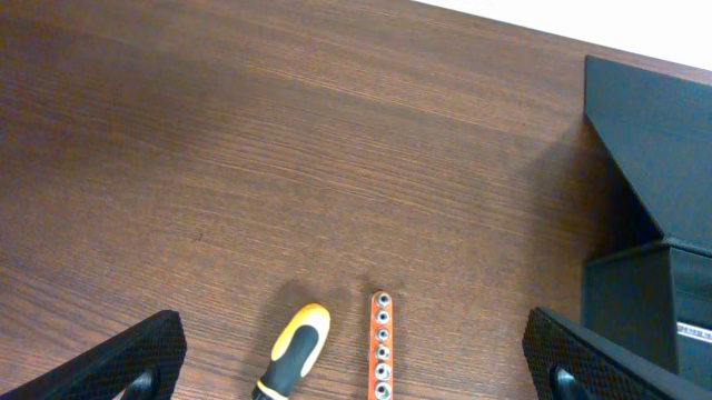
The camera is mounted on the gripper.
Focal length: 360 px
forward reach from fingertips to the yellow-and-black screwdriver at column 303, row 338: 4 inches
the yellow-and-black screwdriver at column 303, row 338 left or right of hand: left
